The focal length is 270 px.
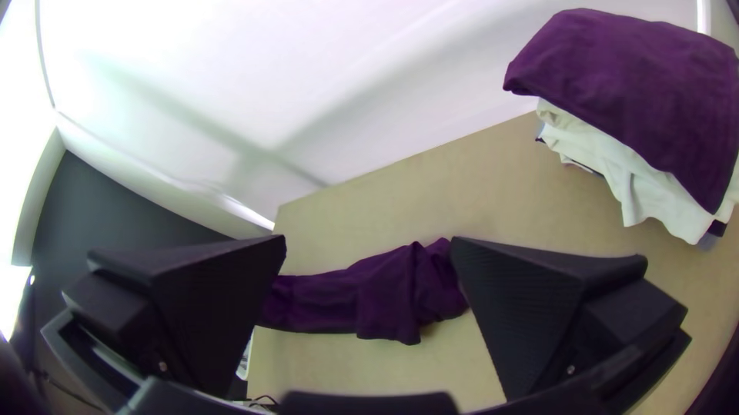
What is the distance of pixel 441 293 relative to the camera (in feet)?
1.151

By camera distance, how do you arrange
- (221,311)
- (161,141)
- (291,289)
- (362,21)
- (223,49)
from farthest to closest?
(161,141)
(291,289)
(223,49)
(362,21)
(221,311)

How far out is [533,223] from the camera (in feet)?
1.085

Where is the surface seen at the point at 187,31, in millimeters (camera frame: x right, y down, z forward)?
(-391, -312, 401)

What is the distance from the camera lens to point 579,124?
0.749 ft

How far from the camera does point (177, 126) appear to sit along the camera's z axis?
68.4 cm

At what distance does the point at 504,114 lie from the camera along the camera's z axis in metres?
0.539

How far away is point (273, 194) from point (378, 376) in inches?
32.27

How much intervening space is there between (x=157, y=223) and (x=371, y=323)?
1.624 m

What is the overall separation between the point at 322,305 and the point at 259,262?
1.720 ft

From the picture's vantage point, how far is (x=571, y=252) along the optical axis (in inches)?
10.63

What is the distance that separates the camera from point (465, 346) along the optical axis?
1.029 ft

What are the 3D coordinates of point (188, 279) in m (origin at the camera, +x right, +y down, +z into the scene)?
(-0.044, 0.025, 0.050)

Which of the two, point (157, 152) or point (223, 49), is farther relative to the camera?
point (157, 152)

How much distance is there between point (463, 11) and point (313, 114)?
422 millimetres

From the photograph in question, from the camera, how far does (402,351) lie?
1.237 feet

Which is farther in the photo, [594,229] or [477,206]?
[477,206]

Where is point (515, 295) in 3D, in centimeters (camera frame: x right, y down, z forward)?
(4.1, 3.4, 6.1)

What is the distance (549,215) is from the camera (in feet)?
1.040

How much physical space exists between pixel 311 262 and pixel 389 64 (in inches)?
20.42

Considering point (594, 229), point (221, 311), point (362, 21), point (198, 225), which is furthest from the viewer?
point (198, 225)

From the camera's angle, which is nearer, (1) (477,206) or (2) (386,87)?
(1) (477,206)

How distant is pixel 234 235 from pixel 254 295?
1791 millimetres
